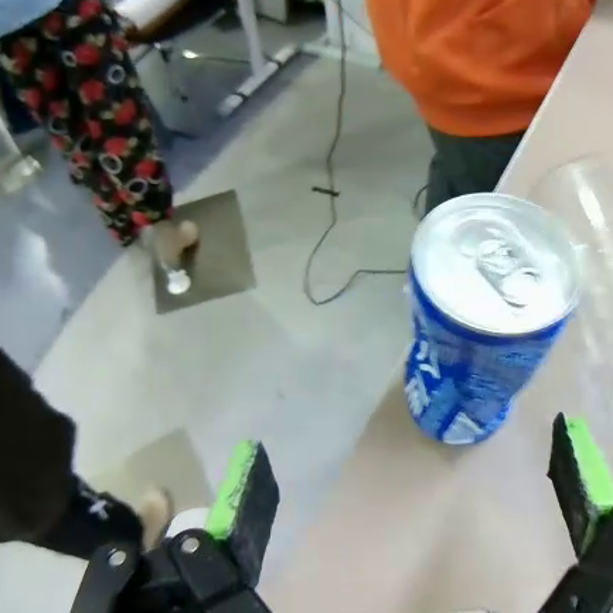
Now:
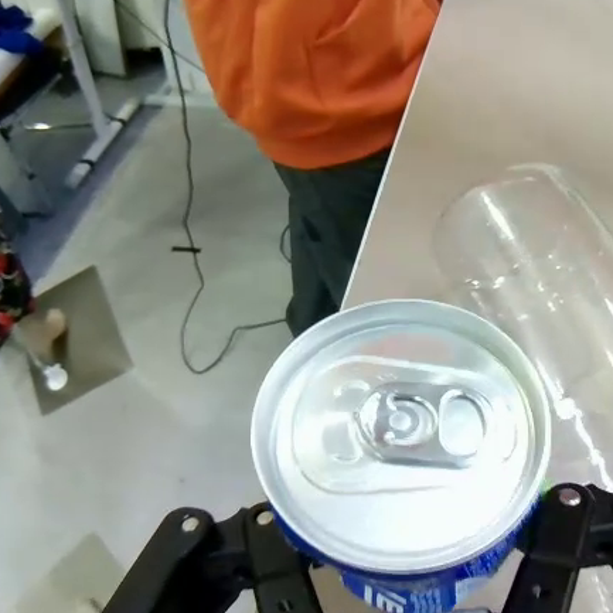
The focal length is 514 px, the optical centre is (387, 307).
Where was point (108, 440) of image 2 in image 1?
[216, 348]
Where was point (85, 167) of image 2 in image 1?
[238, 100]
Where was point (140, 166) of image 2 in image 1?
[292, 107]
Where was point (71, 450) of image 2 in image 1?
[179, 351]
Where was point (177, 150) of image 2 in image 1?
[329, 99]
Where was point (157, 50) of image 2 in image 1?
[321, 2]
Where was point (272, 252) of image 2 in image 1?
[405, 208]
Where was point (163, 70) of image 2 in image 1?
[324, 22]
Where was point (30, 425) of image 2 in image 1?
[143, 321]
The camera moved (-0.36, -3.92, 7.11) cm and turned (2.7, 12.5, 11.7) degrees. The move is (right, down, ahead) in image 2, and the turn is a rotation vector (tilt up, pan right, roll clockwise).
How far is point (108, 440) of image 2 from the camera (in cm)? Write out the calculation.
Same point in image 1: (216, 348)
Lens distortion: too large to triangulate
Depth ≈ 103.0 cm
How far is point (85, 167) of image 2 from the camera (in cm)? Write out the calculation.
Same point in image 1: (238, 100)
Lens distortion: too large to triangulate
Depth ≈ 150.9 cm
